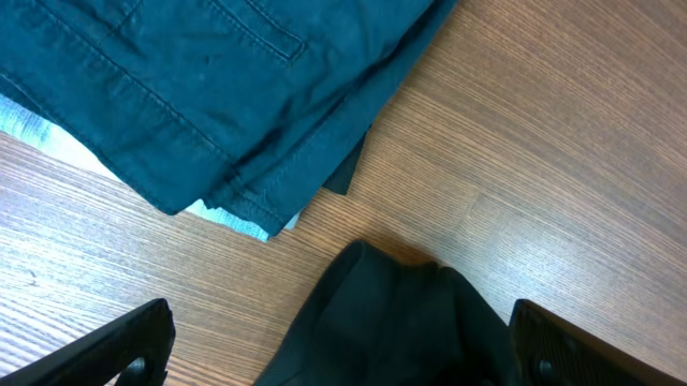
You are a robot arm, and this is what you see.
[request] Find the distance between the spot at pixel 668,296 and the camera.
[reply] Maybe 13.1 inches.
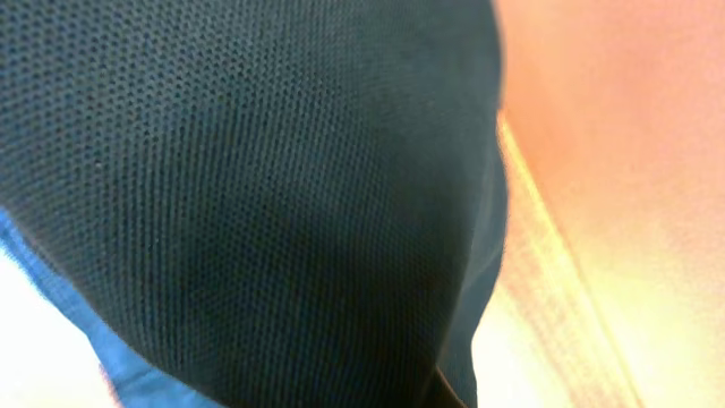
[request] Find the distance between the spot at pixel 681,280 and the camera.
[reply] Maybe 12.9 inches.
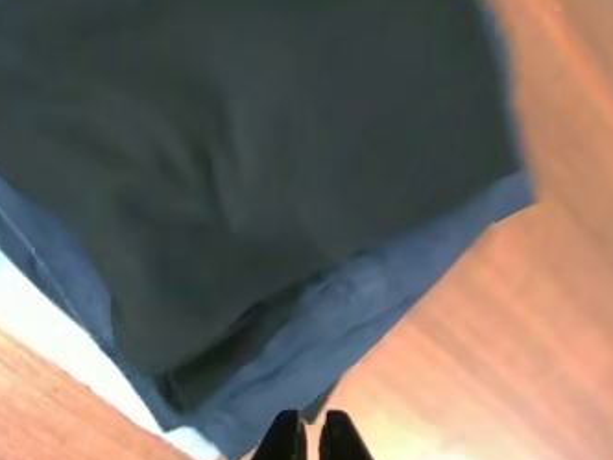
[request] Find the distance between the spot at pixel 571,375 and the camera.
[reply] Maybe 17.7 inches.
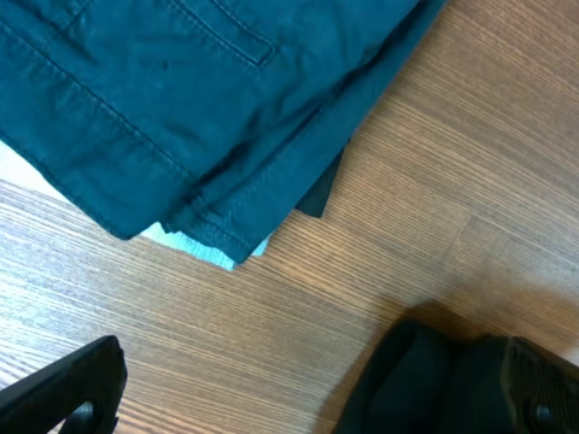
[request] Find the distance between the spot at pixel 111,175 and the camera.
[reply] Maybe 6.5 inches.
